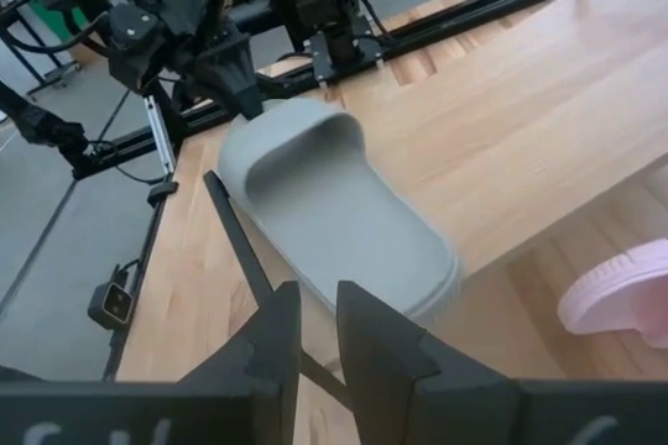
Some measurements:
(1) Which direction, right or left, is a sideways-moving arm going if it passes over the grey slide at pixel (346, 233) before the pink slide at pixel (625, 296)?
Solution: Right.
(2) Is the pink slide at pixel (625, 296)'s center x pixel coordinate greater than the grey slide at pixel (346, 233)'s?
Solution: Yes.
